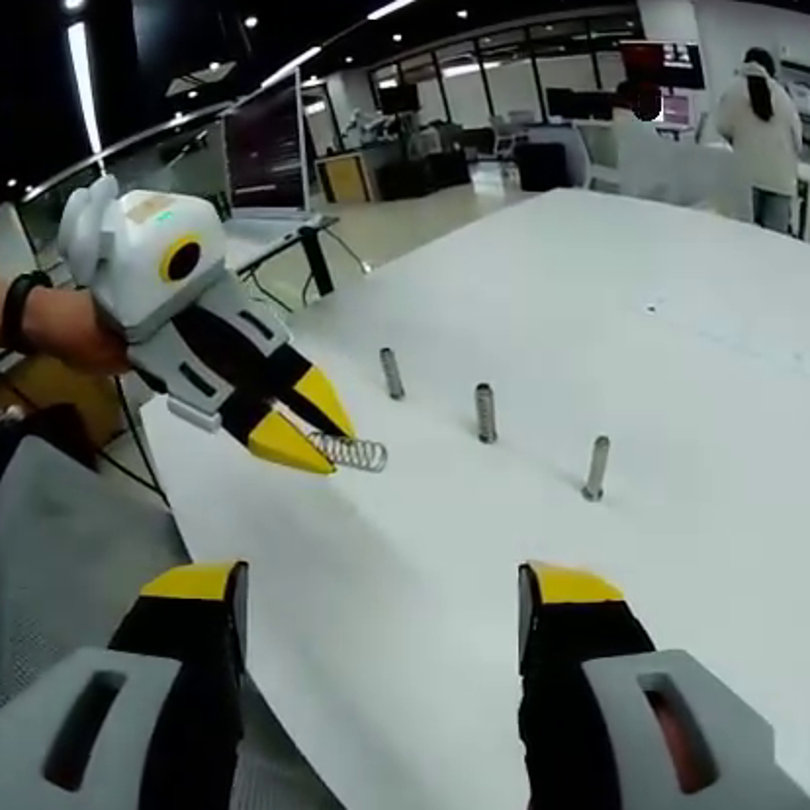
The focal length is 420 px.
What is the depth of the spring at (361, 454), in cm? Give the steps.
True span ≈ 3.9 cm
Edges: (317, 447), (387, 459)
Apparent span = sqrt((387 - 317)^2 + (459 - 447)^2) = 71 px
Depth = focal length * true span / apparent span = 420 * 3.9 / 71 = 23.1 cm
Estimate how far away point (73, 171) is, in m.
4.250
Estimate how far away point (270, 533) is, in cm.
32.8
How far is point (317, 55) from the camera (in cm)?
464.8
